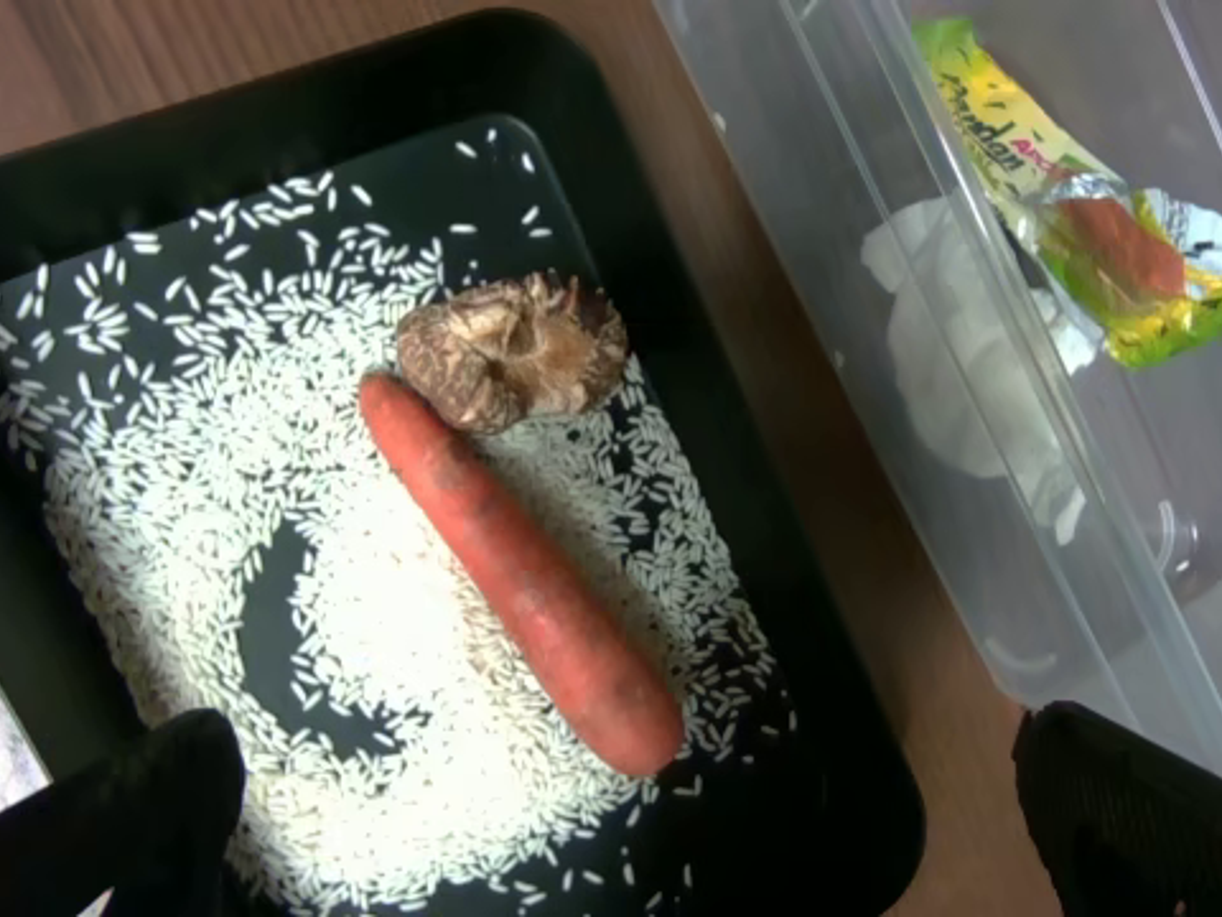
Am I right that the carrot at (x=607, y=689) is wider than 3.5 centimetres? no
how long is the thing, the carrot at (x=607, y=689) 13 centimetres
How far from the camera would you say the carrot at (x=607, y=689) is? 22 centimetres
